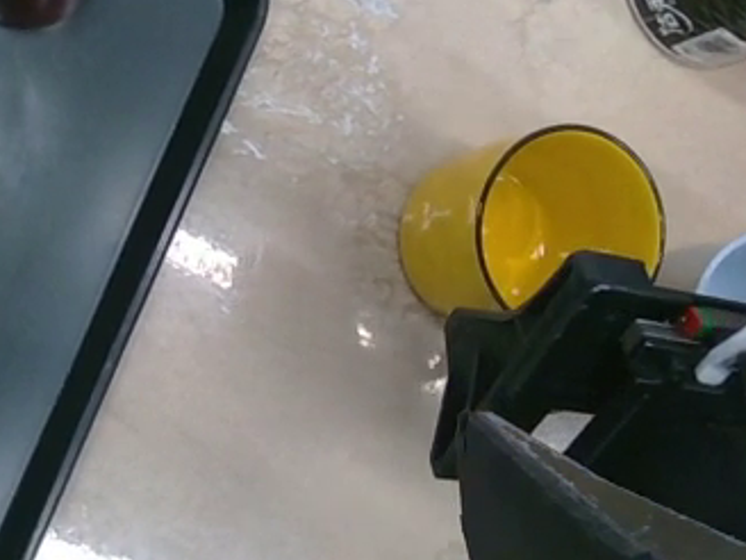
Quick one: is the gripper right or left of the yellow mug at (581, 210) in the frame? left
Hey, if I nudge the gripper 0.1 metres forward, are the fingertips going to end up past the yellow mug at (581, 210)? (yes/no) no
